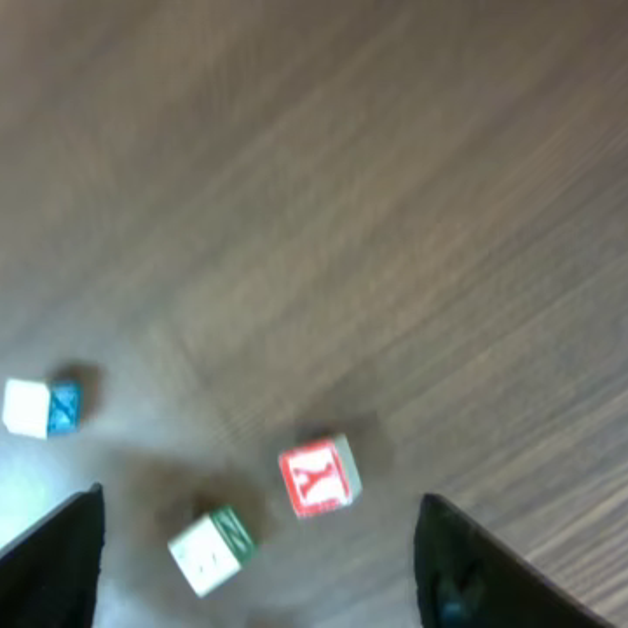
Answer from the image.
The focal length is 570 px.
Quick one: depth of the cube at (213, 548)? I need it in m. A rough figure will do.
0.29 metres.
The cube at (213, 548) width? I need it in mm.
40 millimetres.
